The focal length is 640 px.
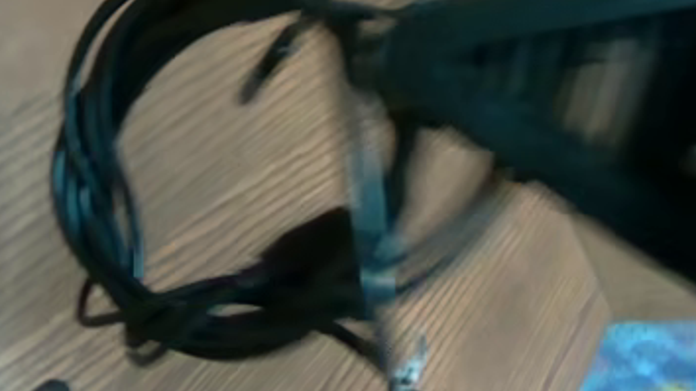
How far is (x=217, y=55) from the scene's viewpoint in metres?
0.482

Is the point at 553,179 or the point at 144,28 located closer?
the point at 553,179

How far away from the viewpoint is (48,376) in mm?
339

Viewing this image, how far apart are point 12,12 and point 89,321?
195 mm

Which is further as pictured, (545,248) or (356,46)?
(545,248)

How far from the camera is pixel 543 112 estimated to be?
0.129 m

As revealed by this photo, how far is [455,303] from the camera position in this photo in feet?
2.114

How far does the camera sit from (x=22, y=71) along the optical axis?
1.186ft

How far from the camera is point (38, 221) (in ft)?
1.153

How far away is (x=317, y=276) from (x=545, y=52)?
0.074 m

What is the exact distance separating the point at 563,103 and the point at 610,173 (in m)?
0.016

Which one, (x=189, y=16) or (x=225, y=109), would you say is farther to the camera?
(x=225, y=109)

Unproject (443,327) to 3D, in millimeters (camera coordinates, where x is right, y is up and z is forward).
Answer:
(86, -123, 623)

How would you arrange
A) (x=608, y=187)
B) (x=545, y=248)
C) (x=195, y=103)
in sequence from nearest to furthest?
1. (x=608, y=187)
2. (x=195, y=103)
3. (x=545, y=248)

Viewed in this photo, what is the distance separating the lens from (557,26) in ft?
0.407

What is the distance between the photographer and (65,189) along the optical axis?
0.649ft

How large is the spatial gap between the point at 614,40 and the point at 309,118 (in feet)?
1.407

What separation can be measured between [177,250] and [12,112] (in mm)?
138

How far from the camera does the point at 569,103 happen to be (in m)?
0.128

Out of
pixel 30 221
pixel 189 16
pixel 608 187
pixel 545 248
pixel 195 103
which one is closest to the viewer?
pixel 608 187

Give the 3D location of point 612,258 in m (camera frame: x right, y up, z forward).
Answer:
(0.326, -0.079, 0.866)

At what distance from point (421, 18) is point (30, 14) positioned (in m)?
0.331

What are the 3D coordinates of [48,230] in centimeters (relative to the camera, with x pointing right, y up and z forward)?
(-17.6, -2.1, 35.4)
